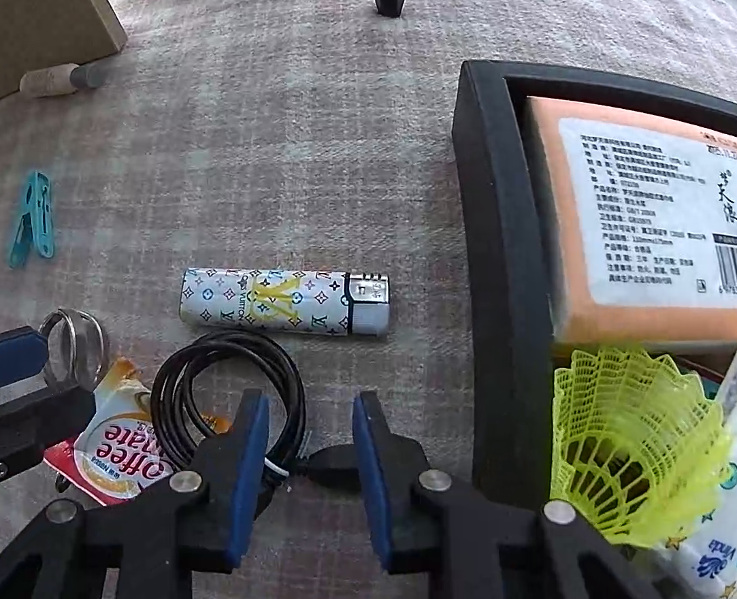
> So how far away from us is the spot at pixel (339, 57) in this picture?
18 centimetres
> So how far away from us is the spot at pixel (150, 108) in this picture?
18 centimetres
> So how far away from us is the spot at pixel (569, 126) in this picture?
12 centimetres
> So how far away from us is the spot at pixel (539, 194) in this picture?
12 centimetres
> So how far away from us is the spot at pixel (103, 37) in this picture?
18 centimetres
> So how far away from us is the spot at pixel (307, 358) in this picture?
15 centimetres
